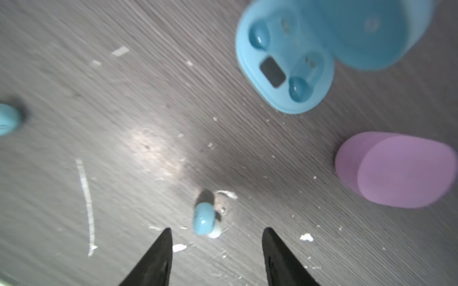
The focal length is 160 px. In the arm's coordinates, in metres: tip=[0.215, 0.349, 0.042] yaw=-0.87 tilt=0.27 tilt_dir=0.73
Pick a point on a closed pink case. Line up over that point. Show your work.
Closed pink case: at (398, 171)
Where the gripper would land: (222, 208)
Offset right in the image ≈ 0.100 m
Offset up in the image ≈ 0.038 m
Image right, in the arm's axes = (cos(yaw), sin(yaw)) = (cos(-0.87), sin(-0.87)) = (0.645, -0.764)
Image up, in the arm's axes = (-sin(yaw), cos(yaw)) = (0.764, 0.645)
Move = offset right * image right + offset up * image up = 0.100 * (0.645, -0.764) + 0.038 * (0.764, 0.645) = (0.094, -0.052) m
Goal = tip + move = (0.215, 0.349) + (0.094, -0.052) = (0.309, 0.297) m
Distance to move = sqrt(0.094^2 + (-0.052)^2) = 0.107 m
Lined up to begin with (within 0.02 m)? 0.107 >= 0.02, so no
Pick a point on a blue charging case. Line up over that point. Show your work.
Blue charging case: at (285, 64)
Where the gripper would land: (222, 208)
Offset right in the image ≈ 0.033 m
Offset up in the image ≈ 0.091 m
Image right, in the arm's axes = (cos(yaw), sin(yaw)) = (cos(-0.87), sin(-0.87)) = (0.645, -0.764)
Image up, in the arm's axes = (-sin(yaw), cos(yaw)) = (0.764, 0.645)
Move = offset right * image right + offset up * image up = 0.033 * (0.645, -0.764) + 0.091 * (0.764, 0.645) = (0.091, 0.033) m
Goal = tip + move = (0.215, 0.349) + (0.091, 0.033) = (0.306, 0.382) m
Distance to move = sqrt(0.091^2 + 0.033^2) = 0.097 m
Lined up to begin with (within 0.02 m)? 0.097 >= 0.02, so no
